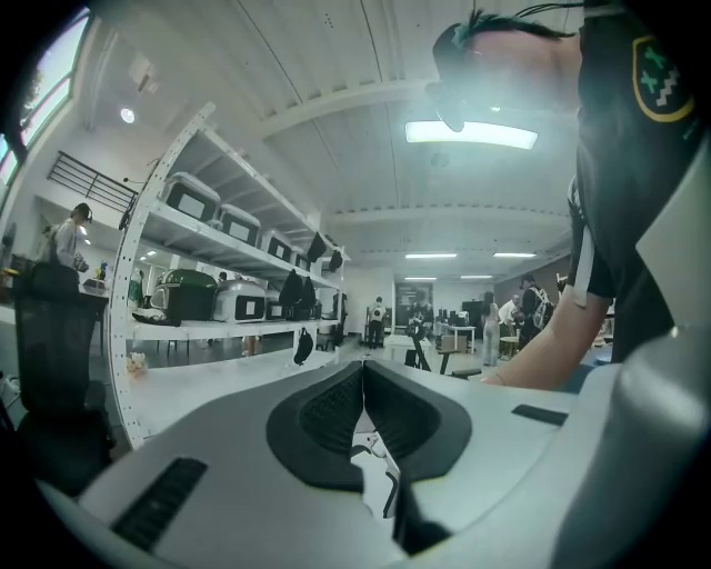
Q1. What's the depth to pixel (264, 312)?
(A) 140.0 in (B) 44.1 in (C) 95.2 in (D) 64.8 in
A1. (B)

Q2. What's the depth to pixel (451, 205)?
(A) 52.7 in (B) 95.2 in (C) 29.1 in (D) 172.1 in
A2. (B)

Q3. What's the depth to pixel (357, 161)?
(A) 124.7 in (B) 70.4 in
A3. (B)

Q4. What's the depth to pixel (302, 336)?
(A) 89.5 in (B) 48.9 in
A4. (B)

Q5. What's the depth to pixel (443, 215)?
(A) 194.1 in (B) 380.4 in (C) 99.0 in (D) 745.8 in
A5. (C)

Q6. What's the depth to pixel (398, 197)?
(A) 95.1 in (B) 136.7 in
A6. (A)

